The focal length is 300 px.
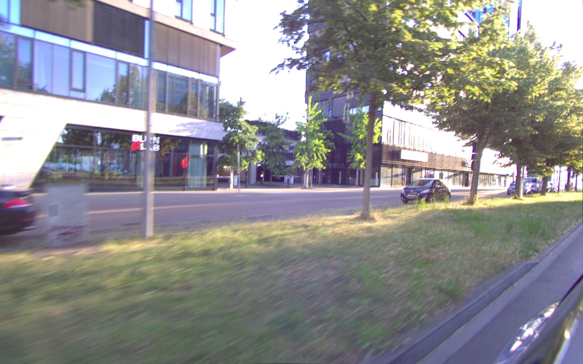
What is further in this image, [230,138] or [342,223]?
[230,138]

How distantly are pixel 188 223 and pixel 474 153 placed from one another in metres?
15.5

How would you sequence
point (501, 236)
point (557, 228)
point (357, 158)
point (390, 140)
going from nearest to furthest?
point (501, 236) < point (557, 228) < point (357, 158) < point (390, 140)

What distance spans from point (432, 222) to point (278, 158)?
23.3 metres

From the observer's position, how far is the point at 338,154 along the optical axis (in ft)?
154

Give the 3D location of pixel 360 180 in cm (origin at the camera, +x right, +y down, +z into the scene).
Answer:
(870, 18, 3611)

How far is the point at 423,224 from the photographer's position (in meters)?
7.95

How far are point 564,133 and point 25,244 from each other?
2762 centimetres

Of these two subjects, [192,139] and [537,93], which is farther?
[192,139]

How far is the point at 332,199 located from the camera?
17.6m

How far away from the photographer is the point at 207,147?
835 inches

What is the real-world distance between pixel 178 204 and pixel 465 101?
14380mm

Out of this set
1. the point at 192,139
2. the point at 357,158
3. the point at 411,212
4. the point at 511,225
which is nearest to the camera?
the point at 511,225

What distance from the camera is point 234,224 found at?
773 cm

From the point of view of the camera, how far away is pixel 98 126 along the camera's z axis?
1600 cm

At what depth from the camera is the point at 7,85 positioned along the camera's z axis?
1366 centimetres

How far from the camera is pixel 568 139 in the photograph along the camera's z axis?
20.7 meters

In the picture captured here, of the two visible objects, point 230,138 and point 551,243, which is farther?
point 230,138

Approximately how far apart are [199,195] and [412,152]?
2874cm

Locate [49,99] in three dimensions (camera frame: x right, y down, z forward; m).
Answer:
(-11.45, -3.68, 14.50)

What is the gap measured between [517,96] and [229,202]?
1418 cm

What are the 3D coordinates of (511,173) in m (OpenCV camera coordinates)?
(49.87, -1.14, 67.20)

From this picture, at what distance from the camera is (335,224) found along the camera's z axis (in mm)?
7986
